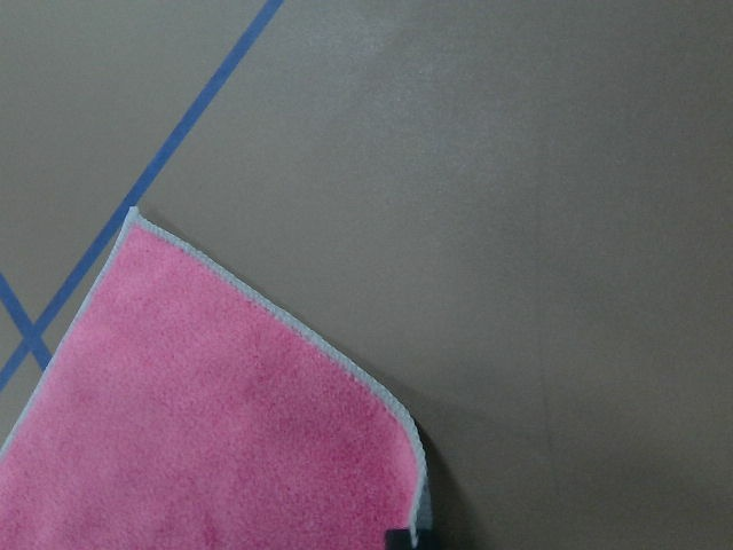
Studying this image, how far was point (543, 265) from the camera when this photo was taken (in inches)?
7.81

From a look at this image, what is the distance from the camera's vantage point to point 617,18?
20.6 cm

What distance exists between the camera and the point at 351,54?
25.4cm

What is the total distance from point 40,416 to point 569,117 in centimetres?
30.0

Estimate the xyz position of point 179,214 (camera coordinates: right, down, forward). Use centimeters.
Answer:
(-9.9, -3.1, 27.8)

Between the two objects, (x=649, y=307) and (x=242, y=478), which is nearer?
(x=649, y=307)

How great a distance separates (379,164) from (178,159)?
0.120 m

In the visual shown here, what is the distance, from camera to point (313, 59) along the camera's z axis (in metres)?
0.263

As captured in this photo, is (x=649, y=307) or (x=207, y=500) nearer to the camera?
(x=649, y=307)

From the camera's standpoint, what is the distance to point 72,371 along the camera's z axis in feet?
0.919

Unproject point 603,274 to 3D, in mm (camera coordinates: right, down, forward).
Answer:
(85, 0, 189)

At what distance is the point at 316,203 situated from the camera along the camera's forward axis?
24.5cm

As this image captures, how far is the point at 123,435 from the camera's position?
257 millimetres

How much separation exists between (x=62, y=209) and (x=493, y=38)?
262mm

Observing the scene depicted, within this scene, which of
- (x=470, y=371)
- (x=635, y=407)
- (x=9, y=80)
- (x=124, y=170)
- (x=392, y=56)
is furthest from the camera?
(x=9, y=80)

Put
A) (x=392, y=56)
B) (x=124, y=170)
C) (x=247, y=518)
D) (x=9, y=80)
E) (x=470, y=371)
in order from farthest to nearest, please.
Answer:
(x=9, y=80), (x=124, y=170), (x=392, y=56), (x=247, y=518), (x=470, y=371)

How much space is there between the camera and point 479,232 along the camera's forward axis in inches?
8.31

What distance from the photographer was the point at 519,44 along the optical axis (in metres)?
0.220

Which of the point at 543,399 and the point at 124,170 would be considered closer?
the point at 543,399

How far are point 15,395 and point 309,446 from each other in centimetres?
19.7

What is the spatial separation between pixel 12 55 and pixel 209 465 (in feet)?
1.101

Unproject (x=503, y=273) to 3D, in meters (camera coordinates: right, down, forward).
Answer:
(0.053, 0.000, 0.204)
